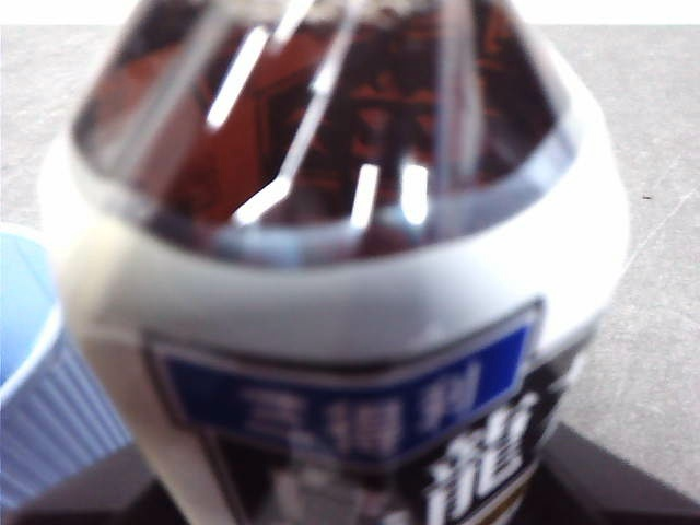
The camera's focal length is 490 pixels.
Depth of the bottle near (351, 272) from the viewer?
Approx. 11.2 centimetres

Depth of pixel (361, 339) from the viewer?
Approx. 9.5 centimetres

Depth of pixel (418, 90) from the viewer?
Approx. 24.2 centimetres

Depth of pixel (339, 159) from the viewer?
Approx. 16.9 centimetres

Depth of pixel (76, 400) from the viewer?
Approx. 12.5 centimetres

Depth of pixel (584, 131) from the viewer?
Approx. 37.8 centimetres

